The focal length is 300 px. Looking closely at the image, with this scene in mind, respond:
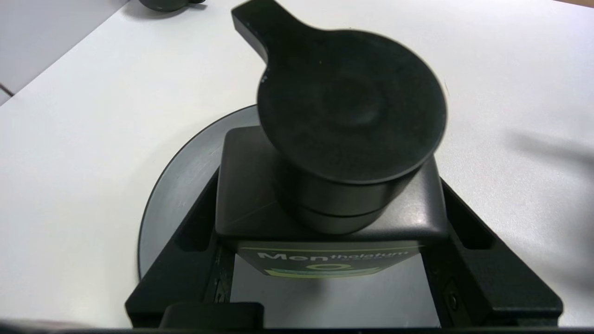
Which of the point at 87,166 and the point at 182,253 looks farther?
the point at 87,166

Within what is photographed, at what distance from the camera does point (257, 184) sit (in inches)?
3.35

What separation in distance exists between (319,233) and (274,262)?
0.033 m

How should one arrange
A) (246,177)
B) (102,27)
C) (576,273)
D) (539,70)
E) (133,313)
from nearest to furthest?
(133,313), (246,177), (576,273), (539,70), (102,27)

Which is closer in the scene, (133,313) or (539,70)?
(133,313)

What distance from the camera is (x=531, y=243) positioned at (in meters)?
0.230

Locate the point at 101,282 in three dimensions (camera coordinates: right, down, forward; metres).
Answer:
(-0.145, 0.089, 0.224)

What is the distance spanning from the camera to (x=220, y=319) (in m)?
0.060

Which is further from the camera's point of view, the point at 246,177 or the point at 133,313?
the point at 246,177

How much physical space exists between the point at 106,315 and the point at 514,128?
382 mm

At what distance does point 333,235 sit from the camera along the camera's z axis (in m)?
0.078

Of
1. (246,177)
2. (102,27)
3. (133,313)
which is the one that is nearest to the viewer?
(133,313)

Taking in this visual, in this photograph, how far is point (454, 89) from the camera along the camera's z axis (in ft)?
1.019

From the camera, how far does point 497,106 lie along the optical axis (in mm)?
298

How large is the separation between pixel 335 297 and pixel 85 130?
0.931ft

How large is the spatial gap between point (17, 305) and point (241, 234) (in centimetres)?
25.0

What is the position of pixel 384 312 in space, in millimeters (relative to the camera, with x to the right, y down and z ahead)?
(62, 101, 204)

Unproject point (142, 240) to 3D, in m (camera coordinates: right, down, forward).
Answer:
(-0.108, 0.054, 0.212)

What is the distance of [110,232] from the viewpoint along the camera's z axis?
0.244 m

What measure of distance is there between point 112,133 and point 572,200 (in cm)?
42.1

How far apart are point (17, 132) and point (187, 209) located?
0.213 metres

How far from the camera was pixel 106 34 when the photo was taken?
14.67 inches

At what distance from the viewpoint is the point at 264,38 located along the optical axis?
2.83 inches
